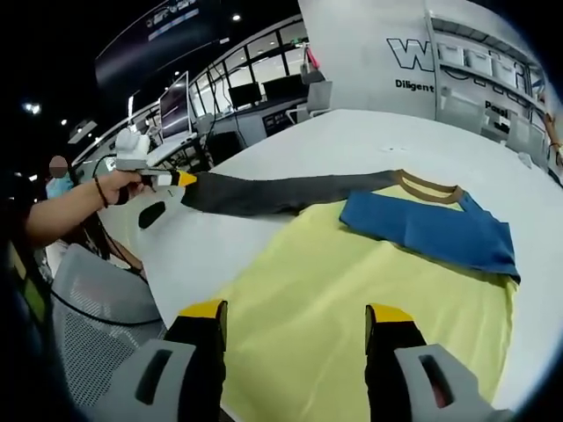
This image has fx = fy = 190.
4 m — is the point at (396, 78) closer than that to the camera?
yes
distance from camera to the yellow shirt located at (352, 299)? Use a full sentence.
Measured from the camera, the yellow shirt located at (352, 299) is 0.170 m away.
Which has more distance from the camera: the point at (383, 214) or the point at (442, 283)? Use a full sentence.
In terms of distance to the camera, between the point at (442, 283) and the point at (383, 214) the larger belongs to the point at (383, 214).
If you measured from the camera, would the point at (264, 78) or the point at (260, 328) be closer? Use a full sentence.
Between the point at (264, 78) and the point at (260, 328), the one more in the foreground is the point at (260, 328).
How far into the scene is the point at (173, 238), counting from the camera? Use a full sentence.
The point at (173, 238) lies at roughly 0.322 m from the camera.
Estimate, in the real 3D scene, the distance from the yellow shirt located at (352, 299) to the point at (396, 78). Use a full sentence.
The Euclidean distance from the yellow shirt located at (352, 299) to the point at (396, 78) measures 2.723 m.
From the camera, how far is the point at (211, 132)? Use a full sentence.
The photo places the point at (211, 132) at a depth of 2.577 m.
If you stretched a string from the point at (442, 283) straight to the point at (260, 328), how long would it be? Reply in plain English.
Straight-line distance, the point at (442, 283) to the point at (260, 328): 0.204 m.
